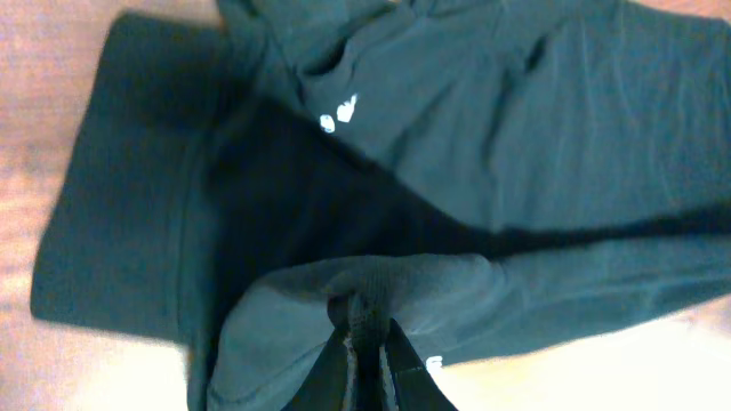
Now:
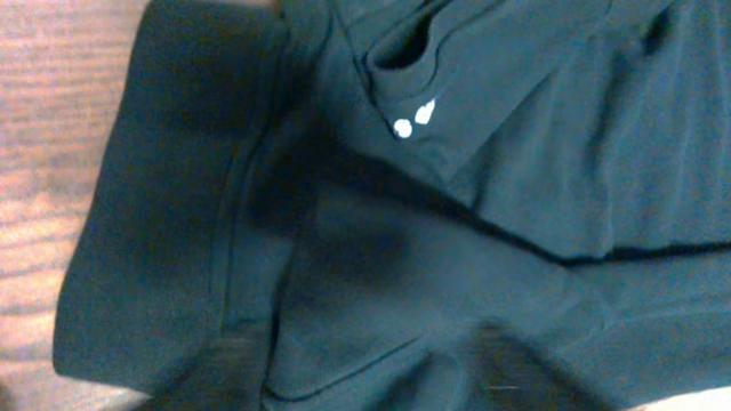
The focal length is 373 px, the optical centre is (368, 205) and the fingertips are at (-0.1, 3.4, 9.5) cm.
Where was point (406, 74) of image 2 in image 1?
[328, 78]
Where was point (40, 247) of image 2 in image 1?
[17, 216]
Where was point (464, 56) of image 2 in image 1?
[376, 67]
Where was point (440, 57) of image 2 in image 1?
[356, 67]
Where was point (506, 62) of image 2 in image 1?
[412, 73]
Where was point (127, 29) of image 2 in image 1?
[96, 37]
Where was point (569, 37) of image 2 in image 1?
[463, 56]
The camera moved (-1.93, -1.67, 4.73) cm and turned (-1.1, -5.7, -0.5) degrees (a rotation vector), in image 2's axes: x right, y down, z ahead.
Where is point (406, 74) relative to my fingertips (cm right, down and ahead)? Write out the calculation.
Same point in image 1: (328, 78)
Lens distortion: small
Without the rotation = (328, 78) rotated by (1.1, 5.7, 0.5) degrees = (366, 70)
Parallax in x = 366 - 406 = -40 px
Pixels from centre = 366 - 368 = -2 px
Depth = (focal length * move right - pixels from centre * move ahead) / parallax = (373 * (-1.93) - (-2) * 4.73) / (-40) = (-719.89 - (-9.46)) / (-40) = -710.43 / (-40) = 17.8 cm
Right of the camera = (x - centre x) * depth / focal length = (406 - 368) * 17.8 / 373 = 1.8 cm
Down from the camera = (y - centre y) * depth / focal length = (74 - 205) * 17.8 / 373 = -6.3 cm
Offset = (right, down, depth) - fingertips = (1.8, -6.3, 17.8) - (-0.1, 3.4, 9.5) = (1.9, -9.7, 8.3) cm
If I closed now, would that point be between the fingertips? no
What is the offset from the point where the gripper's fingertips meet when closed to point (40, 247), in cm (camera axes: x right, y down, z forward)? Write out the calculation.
Same point in image 1: (17, 216)
Lens distortion: small
Without the rotation = (17, 216) rotated by (1.1, 5.7, 0.5) degrees = (81, 206)
Parallax in x = 81 - 40 = 41 px
Pixels from centre = 81 - 368 = -287 px
Depth = (focal length * move right - pixels from centre * move ahead) / parallax = (373 * (-1.93) - (-287) * 4.73) / 41 = (-719.89 - (-1357.51)) / 41 = 637.62 / 41 = 15.6 cm
Right of the camera: about -13.9 cm
Down from the camera: about 1.8 cm
Offset = (right, down, depth) - fingertips = (-13.9, 1.8, 15.6) - (-0.1, 3.4, 9.5) = (-13.8, -1.6, 6.1) cm
If I closed now, would that point be between the fingertips? no
